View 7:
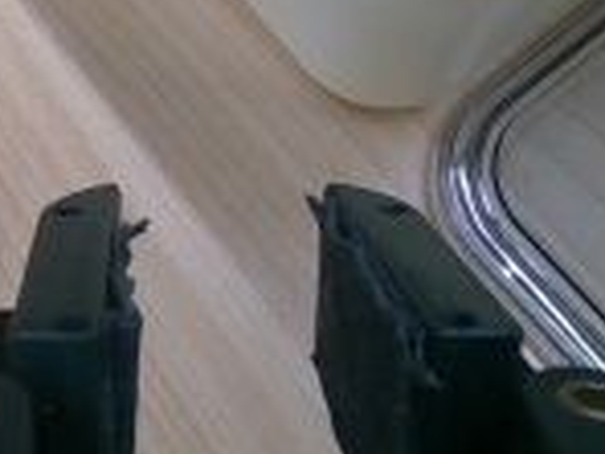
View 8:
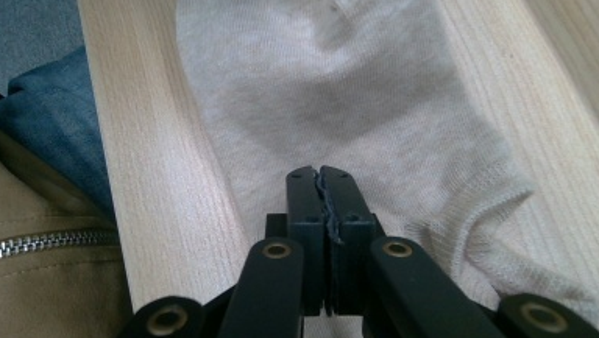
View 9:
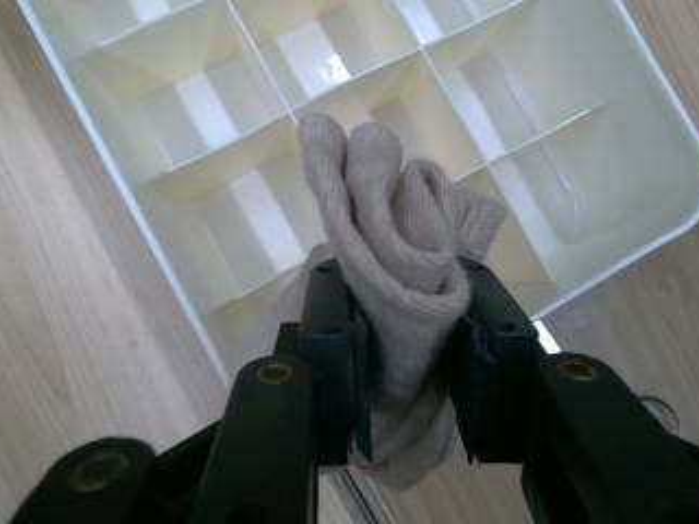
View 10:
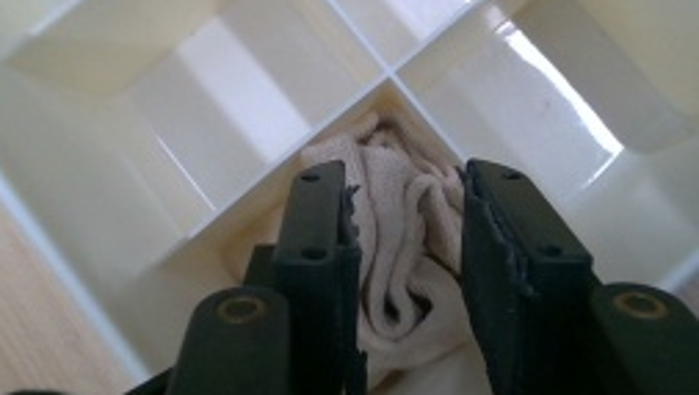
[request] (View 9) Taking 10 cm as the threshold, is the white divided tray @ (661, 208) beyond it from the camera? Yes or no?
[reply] yes
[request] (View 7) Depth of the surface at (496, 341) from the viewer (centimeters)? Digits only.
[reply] 7.1
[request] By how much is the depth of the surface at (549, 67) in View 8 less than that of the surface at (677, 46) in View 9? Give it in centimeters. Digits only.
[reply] 14.4
